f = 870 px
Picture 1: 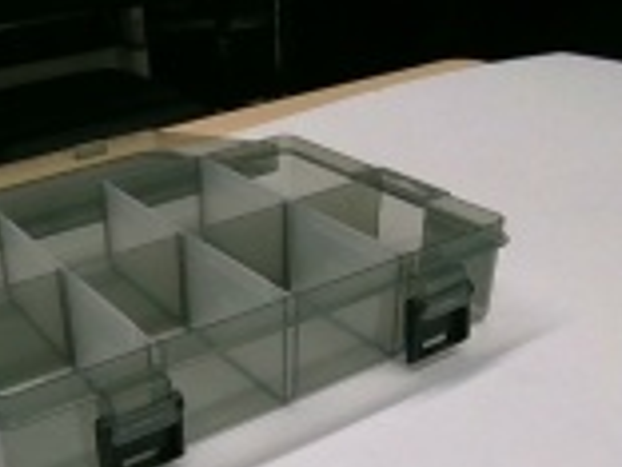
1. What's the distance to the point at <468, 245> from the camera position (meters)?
0.313 m
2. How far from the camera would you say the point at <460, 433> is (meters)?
0.275 m
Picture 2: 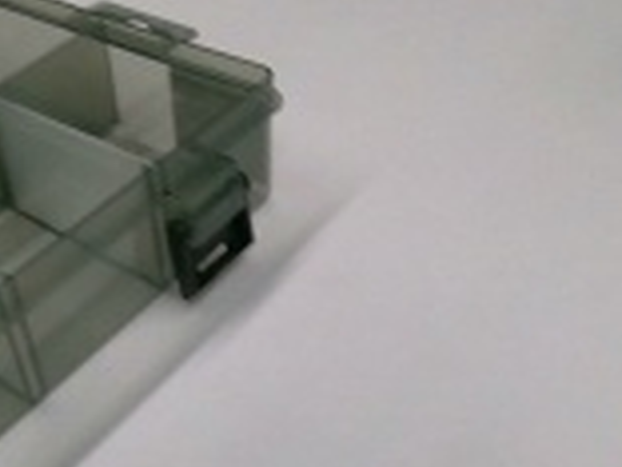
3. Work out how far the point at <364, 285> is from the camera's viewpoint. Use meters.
0.231 m
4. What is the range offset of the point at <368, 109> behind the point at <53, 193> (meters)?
0.063 m
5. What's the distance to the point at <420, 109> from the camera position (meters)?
0.296 m
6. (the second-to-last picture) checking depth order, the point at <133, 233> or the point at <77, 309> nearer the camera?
The point at <77, 309>
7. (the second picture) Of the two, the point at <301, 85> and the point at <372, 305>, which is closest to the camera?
The point at <372, 305>
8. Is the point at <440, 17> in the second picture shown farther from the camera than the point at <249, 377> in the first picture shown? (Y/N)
Y
